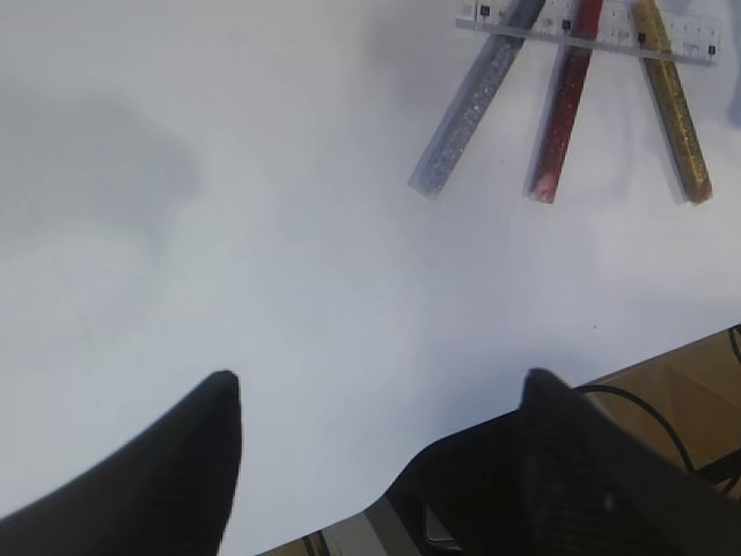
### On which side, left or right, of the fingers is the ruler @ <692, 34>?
Right

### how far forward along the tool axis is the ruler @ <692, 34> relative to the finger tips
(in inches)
About 10.8 in

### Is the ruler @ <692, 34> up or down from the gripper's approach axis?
Up

